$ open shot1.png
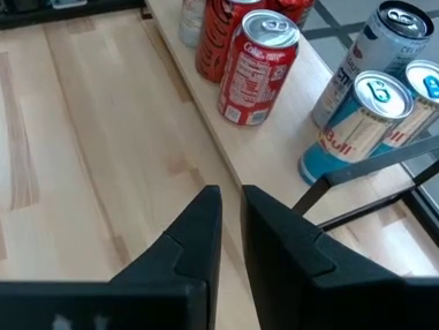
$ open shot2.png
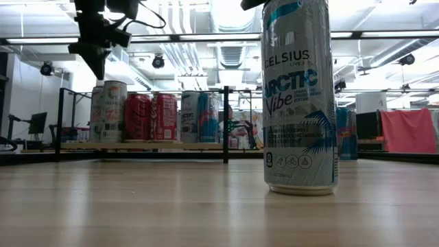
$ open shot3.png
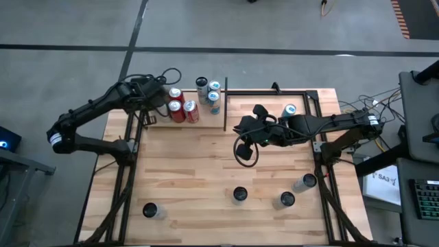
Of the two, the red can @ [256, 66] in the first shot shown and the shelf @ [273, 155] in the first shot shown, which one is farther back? shelf
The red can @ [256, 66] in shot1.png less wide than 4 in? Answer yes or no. yes
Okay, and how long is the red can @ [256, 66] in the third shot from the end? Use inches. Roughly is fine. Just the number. 5
